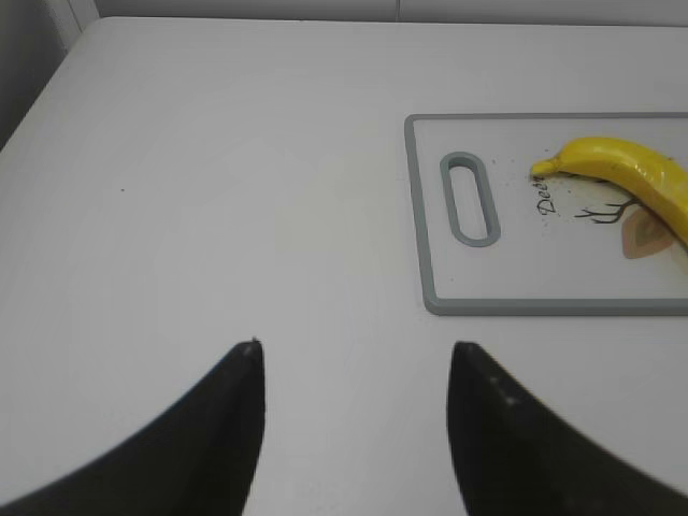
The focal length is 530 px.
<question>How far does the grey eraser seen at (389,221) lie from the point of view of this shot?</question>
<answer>I don't see the grey eraser anywhere in the frame.</answer>
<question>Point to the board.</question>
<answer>(430,258)</answer>
